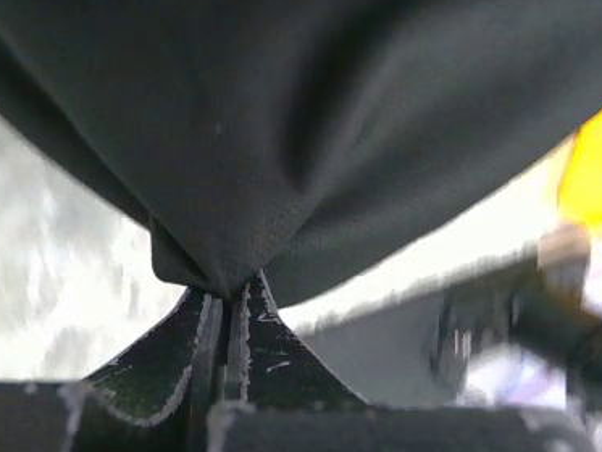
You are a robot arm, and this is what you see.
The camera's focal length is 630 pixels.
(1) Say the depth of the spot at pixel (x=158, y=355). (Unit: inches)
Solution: 3.5 inches.
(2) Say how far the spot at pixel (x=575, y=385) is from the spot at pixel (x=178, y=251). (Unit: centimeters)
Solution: 39.2 centimeters.
